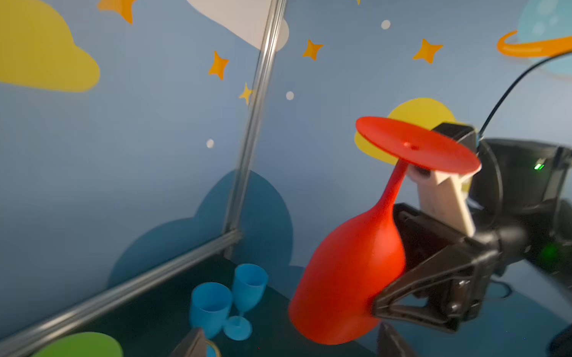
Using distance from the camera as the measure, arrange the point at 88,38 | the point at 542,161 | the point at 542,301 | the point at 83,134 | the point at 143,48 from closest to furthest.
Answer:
the point at 542,161 → the point at 88,38 → the point at 83,134 → the point at 143,48 → the point at 542,301

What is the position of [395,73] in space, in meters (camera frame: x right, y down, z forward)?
(0.286, -0.253, 0.673)

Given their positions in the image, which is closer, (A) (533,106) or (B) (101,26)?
(B) (101,26)

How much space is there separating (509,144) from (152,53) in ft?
1.896

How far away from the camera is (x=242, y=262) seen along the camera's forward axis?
0.987m

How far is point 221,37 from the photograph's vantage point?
64.3cm

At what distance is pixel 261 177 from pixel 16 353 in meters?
0.656

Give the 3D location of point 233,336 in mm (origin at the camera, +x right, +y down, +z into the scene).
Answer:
(-136, 384, 659)

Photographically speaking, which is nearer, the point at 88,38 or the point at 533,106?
the point at 88,38

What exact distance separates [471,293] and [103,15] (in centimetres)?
59.0

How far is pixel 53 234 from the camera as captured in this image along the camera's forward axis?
470 millimetres

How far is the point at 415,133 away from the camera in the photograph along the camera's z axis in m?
0.178

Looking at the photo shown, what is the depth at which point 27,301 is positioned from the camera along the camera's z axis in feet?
1.534

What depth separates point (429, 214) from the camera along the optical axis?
0.777ft

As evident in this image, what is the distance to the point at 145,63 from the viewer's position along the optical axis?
1.669 feet

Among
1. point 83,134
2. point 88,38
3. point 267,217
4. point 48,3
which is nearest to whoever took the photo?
point 48,3

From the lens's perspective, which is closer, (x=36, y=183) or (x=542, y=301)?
(x=36, y=183)

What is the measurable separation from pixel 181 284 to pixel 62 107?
0.537 m

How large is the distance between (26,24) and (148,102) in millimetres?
199

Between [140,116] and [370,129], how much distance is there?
1.695 feet

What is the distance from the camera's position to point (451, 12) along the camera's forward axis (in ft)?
1.997

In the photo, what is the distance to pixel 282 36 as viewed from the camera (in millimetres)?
793

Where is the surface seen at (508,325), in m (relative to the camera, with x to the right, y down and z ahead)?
(0.570, 0.350, 0.632)
